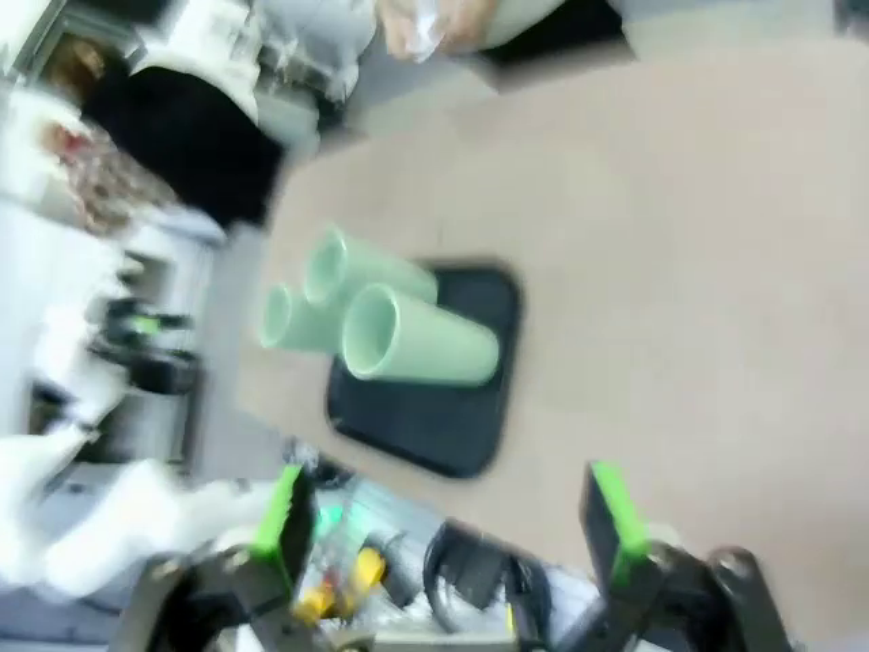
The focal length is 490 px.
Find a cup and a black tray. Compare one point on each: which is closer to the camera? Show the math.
Cup: pixel (397, 336), depth ≈ 43.3 cm
Black tray: pixel (441, 428), depth ≈ 59.4 cm
Depths: 43.3 < 59.4
Closer to the camera: cup
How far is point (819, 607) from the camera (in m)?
0.260
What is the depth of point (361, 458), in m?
0.696
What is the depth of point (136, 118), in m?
1.434
